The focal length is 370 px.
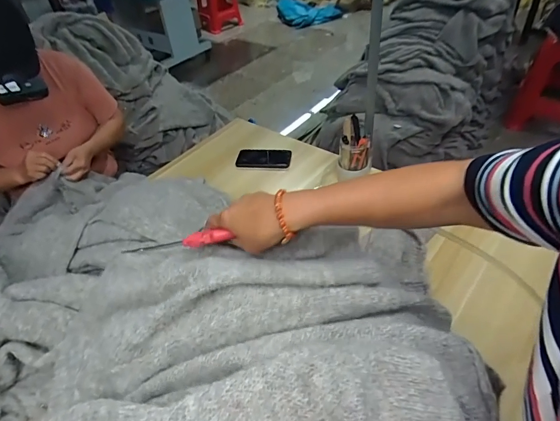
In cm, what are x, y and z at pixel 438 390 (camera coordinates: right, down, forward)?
(14.1, 16.0, 34.5)

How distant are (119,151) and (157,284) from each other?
109.5 centimetres

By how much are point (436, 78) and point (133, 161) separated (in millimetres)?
1482

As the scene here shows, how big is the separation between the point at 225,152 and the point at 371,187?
2.523 feet

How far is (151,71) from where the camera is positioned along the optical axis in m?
1.517

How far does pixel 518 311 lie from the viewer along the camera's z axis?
2.235 ft

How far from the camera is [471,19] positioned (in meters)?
2.006

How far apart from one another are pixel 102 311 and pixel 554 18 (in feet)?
8.468

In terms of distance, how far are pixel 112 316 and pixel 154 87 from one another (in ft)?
4.082

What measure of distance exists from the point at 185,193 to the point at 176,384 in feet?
1.486

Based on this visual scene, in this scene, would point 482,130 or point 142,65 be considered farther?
point 482,130

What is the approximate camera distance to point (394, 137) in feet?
5.623

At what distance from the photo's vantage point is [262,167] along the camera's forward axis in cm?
104.4

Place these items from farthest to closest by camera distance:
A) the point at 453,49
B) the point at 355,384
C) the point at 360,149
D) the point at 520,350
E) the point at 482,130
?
the point at 482,130
the point at 453,49
the point at 360,149
the point at 520,350
the point at 355,384

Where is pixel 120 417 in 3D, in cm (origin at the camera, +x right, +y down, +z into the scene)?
(-17.1, 22.1, 39.5)

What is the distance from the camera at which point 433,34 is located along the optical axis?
6.495 ft

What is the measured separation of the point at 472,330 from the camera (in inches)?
26.86

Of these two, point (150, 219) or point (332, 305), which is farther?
point (150, 219)

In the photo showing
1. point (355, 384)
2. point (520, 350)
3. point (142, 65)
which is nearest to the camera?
point (355, 384)

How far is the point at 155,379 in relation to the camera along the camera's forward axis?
17.51 inches

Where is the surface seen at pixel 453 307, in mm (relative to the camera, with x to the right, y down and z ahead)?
(321, 180, 716)

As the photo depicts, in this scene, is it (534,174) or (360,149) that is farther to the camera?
(360,149)

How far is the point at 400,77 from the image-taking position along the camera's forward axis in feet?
6.039
